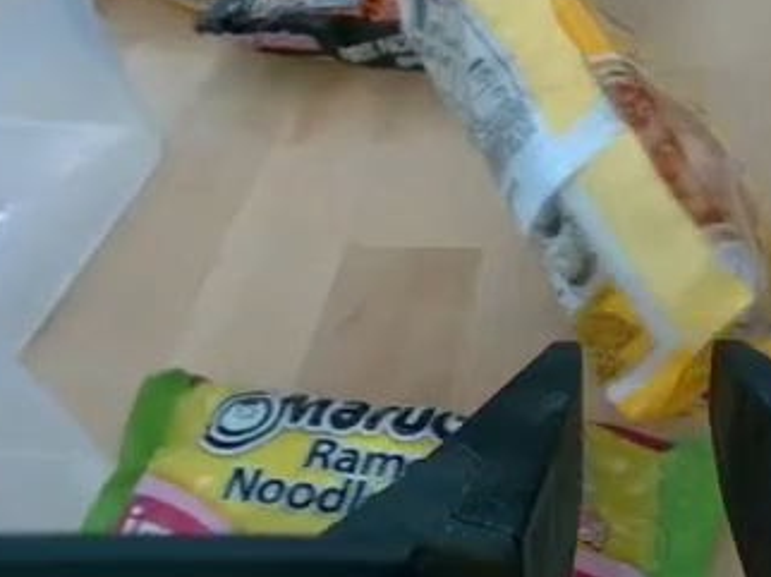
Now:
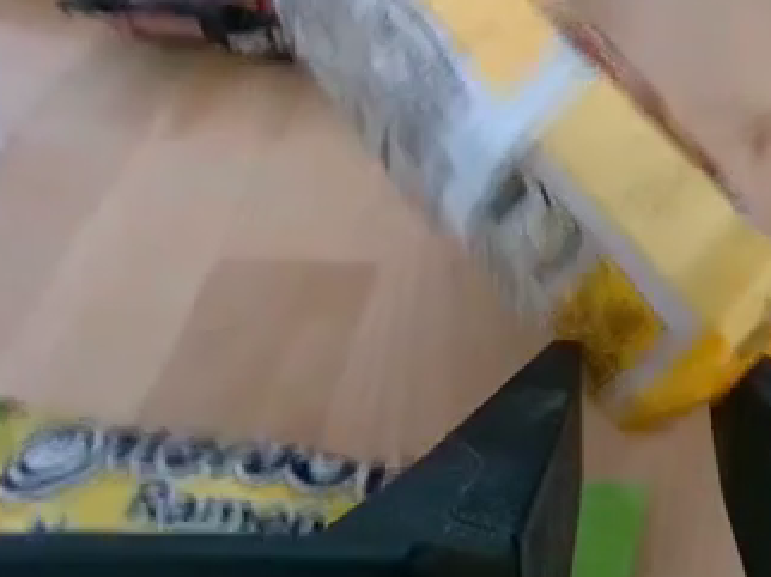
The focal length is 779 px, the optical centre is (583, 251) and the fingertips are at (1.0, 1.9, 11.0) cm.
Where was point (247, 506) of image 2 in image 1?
[399, 459]
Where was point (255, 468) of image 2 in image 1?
[402, 427]
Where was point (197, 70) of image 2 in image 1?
[312, 77]
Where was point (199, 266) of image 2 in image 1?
[333, 253]
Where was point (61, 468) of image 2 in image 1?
[249, 428]
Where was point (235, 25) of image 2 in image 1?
[346, 40]
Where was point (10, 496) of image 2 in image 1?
[215, 451]
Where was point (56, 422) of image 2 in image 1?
[240, 393]
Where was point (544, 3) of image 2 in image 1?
[597, 62]
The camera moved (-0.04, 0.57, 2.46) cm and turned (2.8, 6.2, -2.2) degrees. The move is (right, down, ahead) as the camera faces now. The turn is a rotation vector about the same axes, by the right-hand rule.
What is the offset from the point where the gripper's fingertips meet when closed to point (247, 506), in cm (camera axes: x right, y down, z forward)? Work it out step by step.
In image 1: (399, 459)
Lens distortion: small
Without the rotation = (399, 459) rotated by (-2.8, -6.2, 2.2) degrees = (295, 499)
Disparity in x = 295 − 247 = 48 px
Pixels from centre = 295 − 583 = -288 px
Depth = (focal length × move right − pixels from centre × move ahead) / disparity = (779 × (-0.04) − (-288) × 2.46) / 48 = (-31.16 − (-708.48)) / 48 = 677.32 / 48 = 14.1 cm
Right of the camera = (x − centre x) × depth / focal length = (247 − 583) × 14.1 / 779 = -6.1 cm
Down from the camera = (y − centre y) × depth / focal length = (506 − 251) × 14.1 / 779 = 4.6 cm
From the fingertips = (right, down, depth) − fingertips = (-6.1, 4.6, 14.1) − (1.0, 1.9, 11.0) = (-7.1, 2.7, 3.1) cm
Between the fingers? no
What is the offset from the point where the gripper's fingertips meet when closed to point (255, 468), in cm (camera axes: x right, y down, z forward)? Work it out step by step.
In image 1: (402, 427)
Lens distortion: small
Without the rotation = (402, 427) rotated by (-2.8, -6.2, 2.2) degrees = (300, 465)
Disparity in x = 300 − 255 = 45 px
Pixels from centre = 300 − 583 = -283 px
Depth = (focal length × move right − pixels from centre × move ahead) / disparity = (779 × (-0.04) − (-283) × 2.46) / 45 = (-31.16 − (-696.18)) / 45 = 665.02 / 45 = 14.8 cm
Right of the camera = (x − centre x) × depth / focal length = (255 − 583) × 14.8 / 779 = -6.2 cm
Down from the camera = (y − centre y) × depth / focal length = (468 − 251) × 14.8 / 779 = 4.1 cm
From the fingertips = (right, down, depth) − fingertips = (-6.2, 4.1, 14.8) − (1.0, 1.9, 11.0) = (-7.2, 2.2, 3.8) cm
Between the fingers? no
